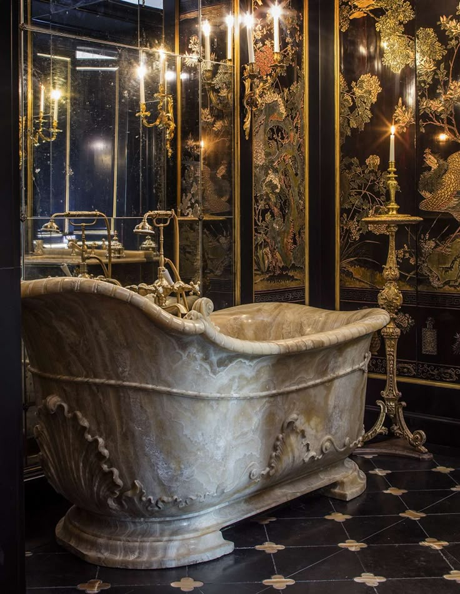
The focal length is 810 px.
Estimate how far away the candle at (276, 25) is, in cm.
384.2
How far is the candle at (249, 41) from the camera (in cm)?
364.5
